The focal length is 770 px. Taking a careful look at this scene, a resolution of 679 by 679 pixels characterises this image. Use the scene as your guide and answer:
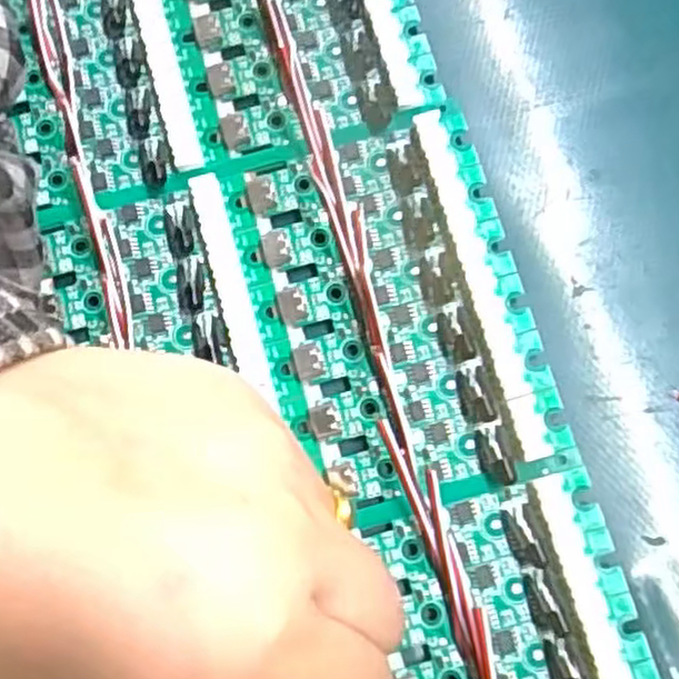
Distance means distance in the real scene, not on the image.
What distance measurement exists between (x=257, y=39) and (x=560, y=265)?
107mm

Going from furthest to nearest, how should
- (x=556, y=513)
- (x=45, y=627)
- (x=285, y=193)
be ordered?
(x=285, y=193)
(x=556, y=513)
(x=45, y=627)

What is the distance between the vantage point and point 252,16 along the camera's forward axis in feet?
0.73

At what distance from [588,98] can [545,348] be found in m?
0.07

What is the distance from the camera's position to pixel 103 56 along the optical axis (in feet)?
0.72

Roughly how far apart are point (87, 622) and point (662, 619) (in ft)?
0.47

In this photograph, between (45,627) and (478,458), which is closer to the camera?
(45,627)

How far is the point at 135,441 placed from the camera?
138mm

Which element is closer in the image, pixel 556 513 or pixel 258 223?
pixel 556 513

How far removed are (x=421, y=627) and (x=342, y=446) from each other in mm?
49

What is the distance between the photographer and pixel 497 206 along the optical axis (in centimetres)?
21.1

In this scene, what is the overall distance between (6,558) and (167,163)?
4.87 inches

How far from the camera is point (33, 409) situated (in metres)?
0.14

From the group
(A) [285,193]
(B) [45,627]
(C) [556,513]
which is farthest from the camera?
(A) [285,193]

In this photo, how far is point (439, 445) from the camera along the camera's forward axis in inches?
7.89

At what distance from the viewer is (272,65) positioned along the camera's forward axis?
220 mm

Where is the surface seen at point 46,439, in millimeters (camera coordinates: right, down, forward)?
(-50, 17, 133)

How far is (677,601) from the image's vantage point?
7.65 inches

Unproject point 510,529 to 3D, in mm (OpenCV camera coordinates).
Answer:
(43, 48, 195)

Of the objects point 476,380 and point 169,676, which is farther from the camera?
point 476,380

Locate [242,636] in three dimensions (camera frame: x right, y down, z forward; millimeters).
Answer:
(-15, 47, 123)

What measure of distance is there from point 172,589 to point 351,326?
99 mm

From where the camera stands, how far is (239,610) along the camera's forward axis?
0.12m
